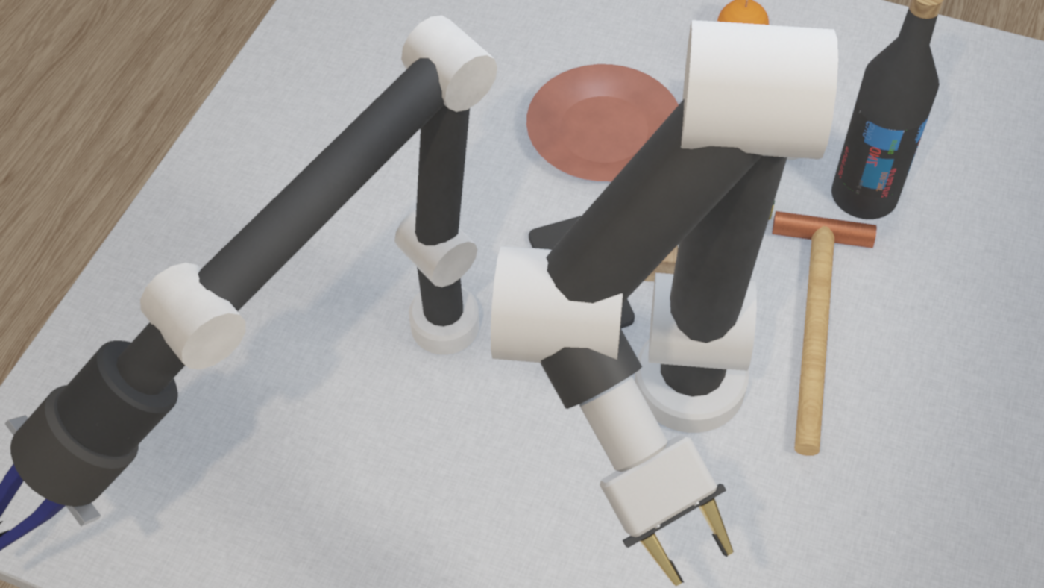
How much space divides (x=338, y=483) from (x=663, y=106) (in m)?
0.60

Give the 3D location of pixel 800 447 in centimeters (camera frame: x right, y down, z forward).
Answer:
(27.5, 15.1, 129.2)

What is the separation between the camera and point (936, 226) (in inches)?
57.61

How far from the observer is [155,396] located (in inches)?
39.95

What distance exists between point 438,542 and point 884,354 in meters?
0.50

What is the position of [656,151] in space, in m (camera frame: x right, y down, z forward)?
(0.092, -0.098, 0.898)

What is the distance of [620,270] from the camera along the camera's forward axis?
0.93 metres

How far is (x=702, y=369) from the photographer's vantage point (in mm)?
1262

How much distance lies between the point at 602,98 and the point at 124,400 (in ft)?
2.54

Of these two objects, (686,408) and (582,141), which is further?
(582,141)

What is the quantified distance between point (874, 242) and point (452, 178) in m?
0.52

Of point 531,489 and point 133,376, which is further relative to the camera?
point 531,489

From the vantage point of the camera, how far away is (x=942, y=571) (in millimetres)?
1235

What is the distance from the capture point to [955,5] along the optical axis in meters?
2.65

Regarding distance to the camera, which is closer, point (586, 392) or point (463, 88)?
point (586, 392)

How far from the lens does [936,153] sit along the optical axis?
4.997 feet

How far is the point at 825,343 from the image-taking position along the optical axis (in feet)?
4.44
